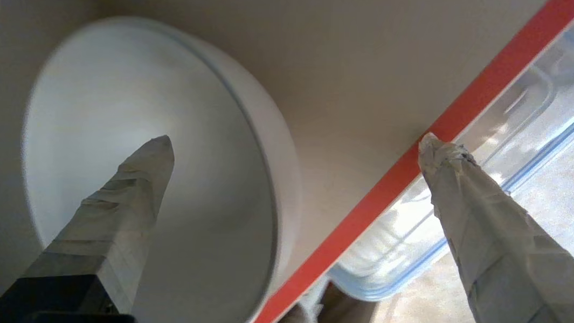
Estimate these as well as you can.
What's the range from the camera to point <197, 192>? 15.3 cm
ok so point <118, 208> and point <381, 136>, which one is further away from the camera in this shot Point <381, 136>
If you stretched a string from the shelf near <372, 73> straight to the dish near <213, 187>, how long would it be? 8.1 cm
